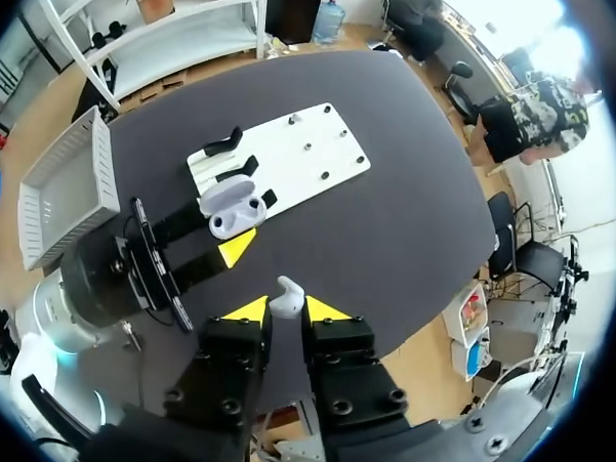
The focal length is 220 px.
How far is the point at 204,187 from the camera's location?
314 mm

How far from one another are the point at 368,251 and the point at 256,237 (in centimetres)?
19.1

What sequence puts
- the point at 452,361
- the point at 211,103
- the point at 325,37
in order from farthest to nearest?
the point at 325,37, the point at 452,361, the point at 211,103

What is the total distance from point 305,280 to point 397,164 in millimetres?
292

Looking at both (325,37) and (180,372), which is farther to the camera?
(325,37)

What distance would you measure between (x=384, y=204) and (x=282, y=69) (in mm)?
368

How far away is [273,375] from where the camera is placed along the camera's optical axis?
12.09 inches

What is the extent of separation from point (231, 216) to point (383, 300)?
314mm

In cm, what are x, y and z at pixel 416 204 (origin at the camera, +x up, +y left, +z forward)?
(5.2, -22.4, 40.5)

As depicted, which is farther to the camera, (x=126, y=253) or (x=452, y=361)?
(x=452, y=361)

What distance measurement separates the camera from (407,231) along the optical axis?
39.2cm

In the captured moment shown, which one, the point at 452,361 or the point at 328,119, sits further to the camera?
the point at 452,361

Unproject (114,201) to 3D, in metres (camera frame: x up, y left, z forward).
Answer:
(0.048, 0.337, 0.264)

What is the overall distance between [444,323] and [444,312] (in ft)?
0.242

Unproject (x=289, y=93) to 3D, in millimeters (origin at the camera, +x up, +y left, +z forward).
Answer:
(279, 34, 376)

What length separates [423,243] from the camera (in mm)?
398

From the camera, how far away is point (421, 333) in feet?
3.689

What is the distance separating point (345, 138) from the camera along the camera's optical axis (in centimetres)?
38.1

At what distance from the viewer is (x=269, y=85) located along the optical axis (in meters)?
0.370

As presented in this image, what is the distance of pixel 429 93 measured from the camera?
48.2cm

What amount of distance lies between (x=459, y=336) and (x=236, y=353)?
1.581 meters

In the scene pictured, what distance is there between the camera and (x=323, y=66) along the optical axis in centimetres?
40.7

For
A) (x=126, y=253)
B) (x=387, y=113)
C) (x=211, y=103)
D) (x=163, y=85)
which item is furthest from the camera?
(x=163, y=85)
